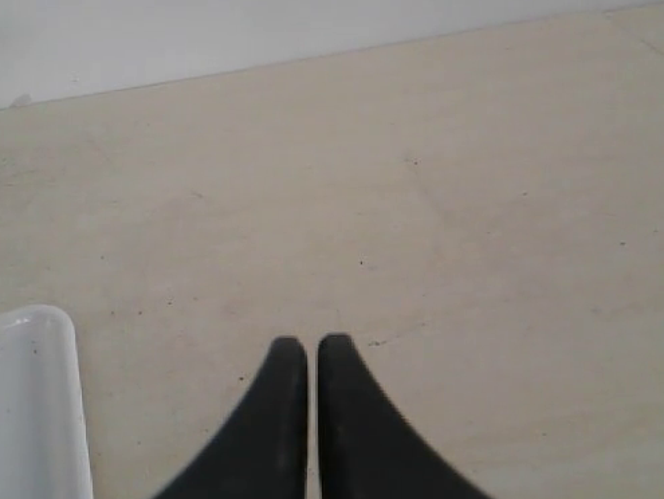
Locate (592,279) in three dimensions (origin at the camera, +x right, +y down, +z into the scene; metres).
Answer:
(0.145, 0.016, 0.378)

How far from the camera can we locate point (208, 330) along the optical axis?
1.229 feet

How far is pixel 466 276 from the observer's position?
0.391 meters

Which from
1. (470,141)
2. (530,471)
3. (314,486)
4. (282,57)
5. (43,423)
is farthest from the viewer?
(282,57)

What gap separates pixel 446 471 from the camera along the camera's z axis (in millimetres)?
78

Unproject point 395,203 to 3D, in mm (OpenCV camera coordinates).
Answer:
(43, -32, 456)

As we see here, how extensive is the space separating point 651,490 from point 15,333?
0.333 m

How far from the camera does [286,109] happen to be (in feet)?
1.920

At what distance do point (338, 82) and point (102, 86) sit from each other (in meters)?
0.243

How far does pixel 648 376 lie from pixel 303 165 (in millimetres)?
279

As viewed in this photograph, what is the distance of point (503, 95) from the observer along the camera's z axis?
56.3 centimetres

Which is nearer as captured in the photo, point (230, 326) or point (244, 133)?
point (230, 326)

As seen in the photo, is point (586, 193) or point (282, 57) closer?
point (586, 193)

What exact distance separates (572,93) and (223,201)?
0.306 meters

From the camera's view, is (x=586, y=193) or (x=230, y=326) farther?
(x=586, y=193)

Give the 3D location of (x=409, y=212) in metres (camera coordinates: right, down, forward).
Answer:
(0.052, -0.025, 0.446)

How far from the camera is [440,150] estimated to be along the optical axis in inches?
19.81

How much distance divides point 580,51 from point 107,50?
0.452 metres

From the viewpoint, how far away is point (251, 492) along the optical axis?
0.238ft

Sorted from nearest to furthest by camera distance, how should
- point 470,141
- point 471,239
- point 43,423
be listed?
point 43,423 < point 471,239 < point 470,141

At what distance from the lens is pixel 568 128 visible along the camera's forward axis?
20.11 inches

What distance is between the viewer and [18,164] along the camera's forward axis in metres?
0.551

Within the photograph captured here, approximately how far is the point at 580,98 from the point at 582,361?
0.287 m
